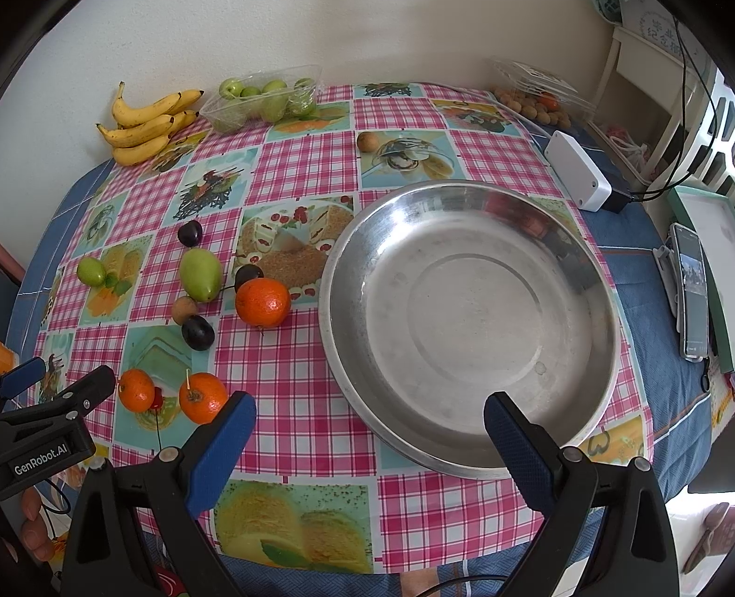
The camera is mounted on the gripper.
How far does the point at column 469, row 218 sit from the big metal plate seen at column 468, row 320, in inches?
3.9

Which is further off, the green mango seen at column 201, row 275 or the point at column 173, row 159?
point at column 173, row 159

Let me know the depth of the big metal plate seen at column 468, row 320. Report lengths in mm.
206

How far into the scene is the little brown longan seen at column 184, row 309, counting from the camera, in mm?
199

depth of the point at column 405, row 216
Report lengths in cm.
23.3

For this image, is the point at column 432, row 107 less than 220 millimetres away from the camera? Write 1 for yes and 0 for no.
0

